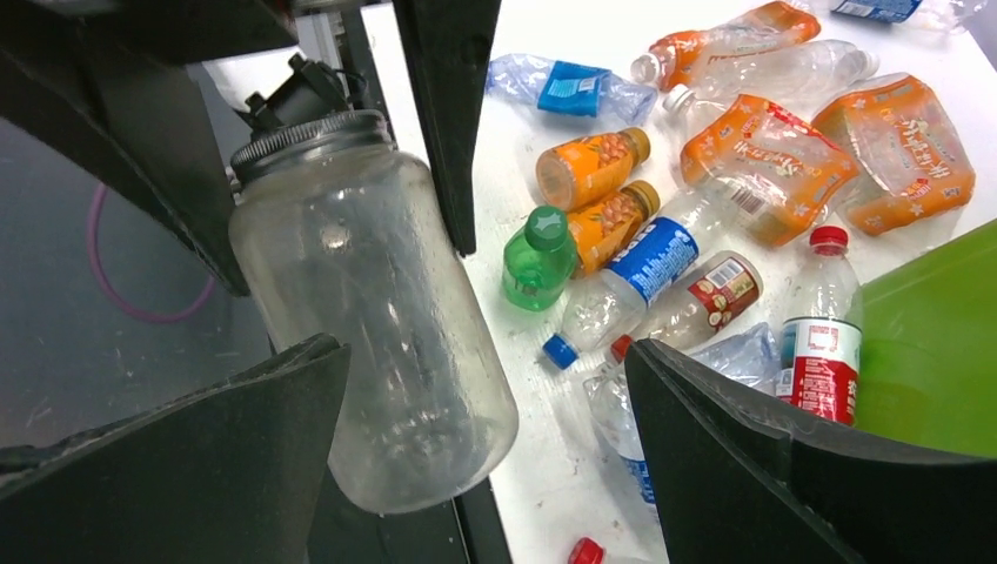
- Would a small rightward shift of the gripper, as seen by the wrist camera, take it toward or away from the blue-labelled bottle at pixel <614, 296>?
- toward
- Suppose the camera faces due south. Is the blue-labelled bottle at pixel <614, 296> on the east or west side of the jar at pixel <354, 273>?
- west
- Project the centers of the jar and the blue cap at pixel <559, 351> onto the image's horizontal axis. Which end of the resulting interval, left or right, comes from the jar?
- left
